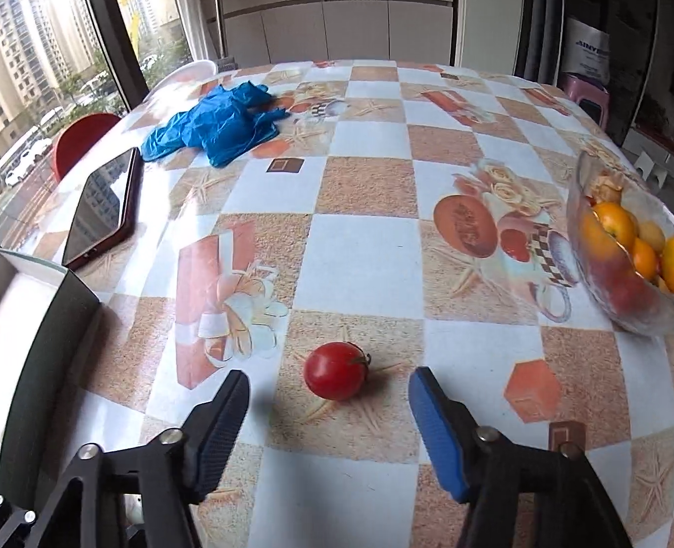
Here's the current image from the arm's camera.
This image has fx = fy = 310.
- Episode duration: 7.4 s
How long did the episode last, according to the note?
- The episode lasted 7.4 seconds.
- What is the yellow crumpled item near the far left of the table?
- It's blue, not yellow; it looks like a crumpled glove.
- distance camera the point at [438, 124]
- 25.2 centimeters.
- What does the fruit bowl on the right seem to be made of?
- The bowl seems to be made of clear glass or plastic.
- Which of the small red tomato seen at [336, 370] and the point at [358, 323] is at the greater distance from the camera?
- The point at [358, 323].
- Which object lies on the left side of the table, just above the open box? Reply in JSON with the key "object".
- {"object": "smartphone"}
